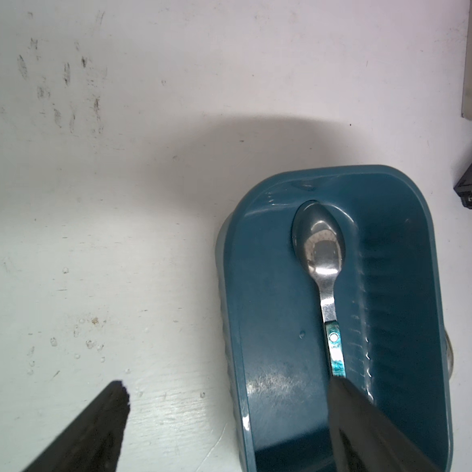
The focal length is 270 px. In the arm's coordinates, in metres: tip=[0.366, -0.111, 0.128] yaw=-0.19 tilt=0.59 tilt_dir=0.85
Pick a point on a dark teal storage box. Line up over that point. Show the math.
Dark teal storage box: pixel (271, 336)
Spot straight below the gripper: (182, 314)
Offset right in the image ≈ 0.075 m
Offset up in the image ≈ -0.023 m
Image right, in the arm's axes = (cos(yaw), sin(yaw)) = (cos(-0.19), sin(-0.19)) = (0.982, -0.189)
Image up, in the arm's axes = (-sin(yaw), cos(yaw)) = (0.189, 0.982)
Move = offset right · image right + offset up · image up = 0.075 · (0.982, -0.189) + (-0.023) · (0.189, 0.982) = (0.069, -0.037) m
New position = tip + move = (0.366, -0.111) + (0.069, -0.037) = (0.435, -0.148) m
Length of the move = √(0.069² + (-0.037)²) = 0.078 m
Lined up already (within 0.02 m)? 0.078 ≥ 0.02, so no
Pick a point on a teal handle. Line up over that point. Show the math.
Teal handle: pixel (334, 345)
Spot straight below the gripper: (182, 314)
Offset right in the image ≈ 0.130 m
Offset up in the image ≈ -0.033 m
Image right, in the arm's axes = (cos(yaw), sin(yaw)) = (cos(-0.19), sin(-0.19)) = (0.982, -0.189)
Image up, in the arm's axes = (-sin(yaw), cos(yaw)) = (0.189, 0.982)
Move = offset right · image right + offset up · image up = 0.130 · (0.982, -0.189) + (-0.033) · (0.189, 0.982) = (0.121, -0.057) m
New position = tip + move = (0.366, -0.111) + (0.121, -0.057) = (0.487, -0.168) m
Length of the move = √(0.121² + (-0.057)²) = 0.134 m
Lined up already (within 0.02 m)? 0.134 ≥ 0.02, so no
